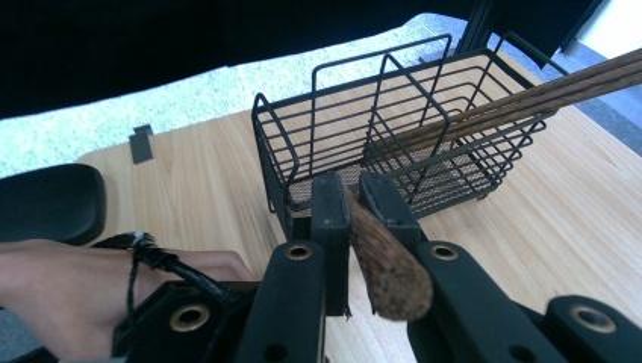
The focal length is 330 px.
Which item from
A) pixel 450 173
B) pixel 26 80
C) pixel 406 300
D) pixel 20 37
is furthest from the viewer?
pixel 26 80

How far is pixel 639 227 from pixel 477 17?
49.80 inches

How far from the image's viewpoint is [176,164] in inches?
14.22

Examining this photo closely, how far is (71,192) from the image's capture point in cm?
31.0

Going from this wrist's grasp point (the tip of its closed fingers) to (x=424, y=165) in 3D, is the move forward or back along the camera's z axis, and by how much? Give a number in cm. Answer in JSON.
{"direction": "forward", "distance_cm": 9.8}

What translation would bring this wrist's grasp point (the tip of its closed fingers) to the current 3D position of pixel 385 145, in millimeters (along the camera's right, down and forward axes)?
(51, -39, 190)

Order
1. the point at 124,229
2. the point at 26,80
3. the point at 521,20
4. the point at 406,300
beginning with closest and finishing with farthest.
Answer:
the point at 406,300 < the point at 124,229 < the point at 26,80 < the point at 521,20

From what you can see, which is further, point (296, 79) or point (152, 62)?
point (296, 79)

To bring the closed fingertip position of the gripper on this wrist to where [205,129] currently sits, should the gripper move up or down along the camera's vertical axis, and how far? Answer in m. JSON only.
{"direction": "up", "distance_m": 0.069}

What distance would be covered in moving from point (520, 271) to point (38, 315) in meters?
0.359

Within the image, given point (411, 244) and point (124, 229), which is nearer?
point (411, 244)

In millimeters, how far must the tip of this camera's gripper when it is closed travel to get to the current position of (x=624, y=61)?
208

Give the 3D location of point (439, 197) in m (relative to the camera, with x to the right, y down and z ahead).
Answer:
(0.118, 0.016, 0.326)

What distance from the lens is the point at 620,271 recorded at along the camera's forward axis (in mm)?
291

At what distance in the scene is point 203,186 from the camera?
0.343 metres

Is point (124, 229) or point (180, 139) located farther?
point (180, 139)

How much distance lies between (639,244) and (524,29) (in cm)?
120.4

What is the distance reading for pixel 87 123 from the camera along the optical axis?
125.0cm

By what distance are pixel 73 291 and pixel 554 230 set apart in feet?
1.298

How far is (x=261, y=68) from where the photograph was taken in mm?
1424

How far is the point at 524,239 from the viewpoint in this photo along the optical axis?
1.015 feet

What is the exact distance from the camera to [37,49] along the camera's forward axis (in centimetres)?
88.1

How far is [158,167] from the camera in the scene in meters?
0.358

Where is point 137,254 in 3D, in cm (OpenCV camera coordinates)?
(-10.0, 4.1, 17.9)

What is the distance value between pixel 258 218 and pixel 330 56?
4.229 feet

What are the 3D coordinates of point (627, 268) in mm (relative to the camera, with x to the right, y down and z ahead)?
(275, 79, 293)

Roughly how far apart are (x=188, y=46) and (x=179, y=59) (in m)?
0.058
